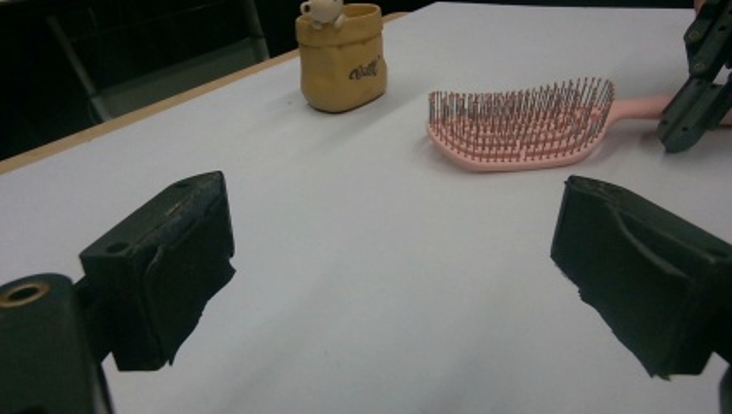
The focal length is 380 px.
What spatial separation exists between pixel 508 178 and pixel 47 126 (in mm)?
1742

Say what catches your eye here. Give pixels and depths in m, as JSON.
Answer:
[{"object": "little tan pouch", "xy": [340, 56], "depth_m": 0.318}, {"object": "pink hairbrush", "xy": [527, 125], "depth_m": 0.254}]

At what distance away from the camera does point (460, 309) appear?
0.167 metres

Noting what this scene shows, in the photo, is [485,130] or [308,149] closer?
[485,130]

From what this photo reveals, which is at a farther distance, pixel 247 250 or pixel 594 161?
pixel 594 161

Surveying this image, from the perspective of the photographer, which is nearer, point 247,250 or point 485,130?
point 247,250

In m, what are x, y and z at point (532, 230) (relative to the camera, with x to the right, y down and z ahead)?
(0.090, 0.012, 0.202)

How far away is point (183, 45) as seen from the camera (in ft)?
5.559

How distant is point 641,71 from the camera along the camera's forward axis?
0.349m

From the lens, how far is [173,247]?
0.237ft

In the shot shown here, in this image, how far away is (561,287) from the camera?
171 millimetres

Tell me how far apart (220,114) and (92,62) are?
143.0 centimetres

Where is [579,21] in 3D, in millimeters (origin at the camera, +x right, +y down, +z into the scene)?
(280, -244, 488)

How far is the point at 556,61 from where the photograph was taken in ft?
1.290

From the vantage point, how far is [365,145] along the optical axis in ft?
0.970

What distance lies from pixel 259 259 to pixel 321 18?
0.657 feet

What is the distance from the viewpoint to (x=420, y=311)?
0.169 m

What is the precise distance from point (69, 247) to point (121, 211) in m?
0.038
